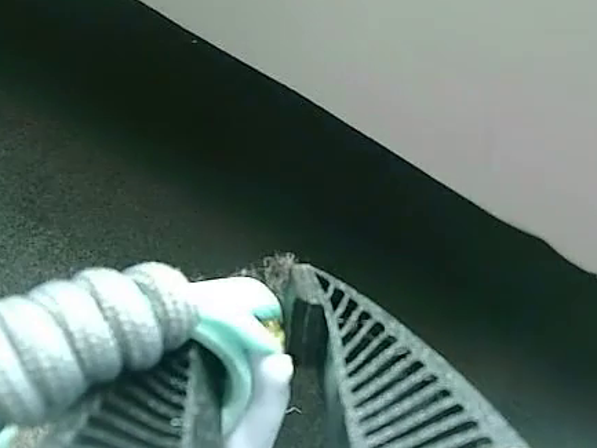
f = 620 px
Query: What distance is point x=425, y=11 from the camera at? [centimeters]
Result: 30.9
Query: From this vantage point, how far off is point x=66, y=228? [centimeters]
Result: 30.6
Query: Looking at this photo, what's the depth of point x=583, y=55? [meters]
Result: 0.297
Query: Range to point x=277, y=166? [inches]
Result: 13.8
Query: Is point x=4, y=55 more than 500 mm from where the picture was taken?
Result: no
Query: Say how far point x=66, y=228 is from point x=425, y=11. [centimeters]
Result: 20.6
